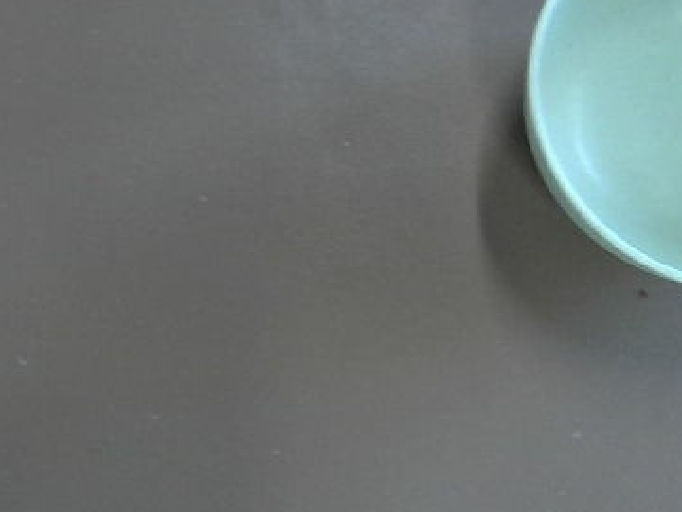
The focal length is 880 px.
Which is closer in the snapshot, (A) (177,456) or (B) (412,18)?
(A) (177,456)

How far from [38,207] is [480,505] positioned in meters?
0.200

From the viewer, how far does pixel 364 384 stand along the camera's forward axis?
1.086ft

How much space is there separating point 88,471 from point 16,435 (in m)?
0.031

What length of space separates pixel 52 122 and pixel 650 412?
0.825ft

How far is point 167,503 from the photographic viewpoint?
12.68 inches

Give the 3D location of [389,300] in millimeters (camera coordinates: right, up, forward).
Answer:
(18, -17, 335)

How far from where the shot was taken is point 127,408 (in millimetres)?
325

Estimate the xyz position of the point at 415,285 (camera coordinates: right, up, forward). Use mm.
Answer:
(28, -11, 336)

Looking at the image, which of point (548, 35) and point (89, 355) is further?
point (89, 355)

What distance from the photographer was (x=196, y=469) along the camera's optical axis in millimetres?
324

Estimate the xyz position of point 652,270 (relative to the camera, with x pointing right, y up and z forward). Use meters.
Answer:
(0.097, -0.004, 0.286)

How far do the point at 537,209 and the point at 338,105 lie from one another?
0.281 ft

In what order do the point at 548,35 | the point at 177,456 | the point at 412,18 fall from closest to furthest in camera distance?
the point at 548,35 < the point at 177,456 < the point at 412,18

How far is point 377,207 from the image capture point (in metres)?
0.338

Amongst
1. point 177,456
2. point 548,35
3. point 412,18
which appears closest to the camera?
point 548,35

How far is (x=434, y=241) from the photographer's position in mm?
338

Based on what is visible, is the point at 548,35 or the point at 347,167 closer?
the point at 548,35

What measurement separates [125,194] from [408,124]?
11.3 cm

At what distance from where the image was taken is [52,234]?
330 millimetres

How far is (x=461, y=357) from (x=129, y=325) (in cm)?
12.5

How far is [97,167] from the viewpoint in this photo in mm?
333

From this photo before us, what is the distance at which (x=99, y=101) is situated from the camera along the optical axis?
33.6 centimetres
